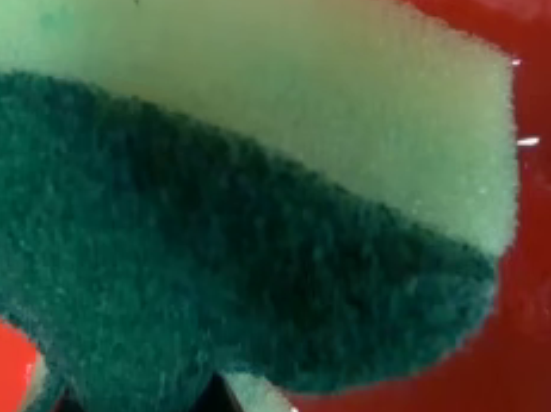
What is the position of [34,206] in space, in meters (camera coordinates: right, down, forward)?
(-0.023, 0.000, 0.071)

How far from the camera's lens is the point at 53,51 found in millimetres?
69

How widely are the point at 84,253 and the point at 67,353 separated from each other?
11 millimetres

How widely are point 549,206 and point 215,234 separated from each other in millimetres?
145

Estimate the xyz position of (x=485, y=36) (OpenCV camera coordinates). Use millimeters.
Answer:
(45, -38, 177)

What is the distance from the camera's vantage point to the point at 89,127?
68 millimetres

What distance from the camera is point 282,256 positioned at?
0.074m

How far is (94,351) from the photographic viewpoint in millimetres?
76

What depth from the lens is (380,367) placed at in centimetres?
8.0

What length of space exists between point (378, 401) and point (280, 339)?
0.443ft

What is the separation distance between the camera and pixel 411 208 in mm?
76

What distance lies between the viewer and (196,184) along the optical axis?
7.1 centimetres

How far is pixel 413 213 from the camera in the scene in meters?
0.076

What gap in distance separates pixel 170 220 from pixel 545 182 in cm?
14.4

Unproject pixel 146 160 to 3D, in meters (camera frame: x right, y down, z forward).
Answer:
(-0.012, -0.004, 0.069)

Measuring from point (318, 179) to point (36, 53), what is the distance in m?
0.029

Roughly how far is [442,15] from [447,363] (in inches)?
3.49

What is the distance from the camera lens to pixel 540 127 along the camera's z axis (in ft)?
0.623
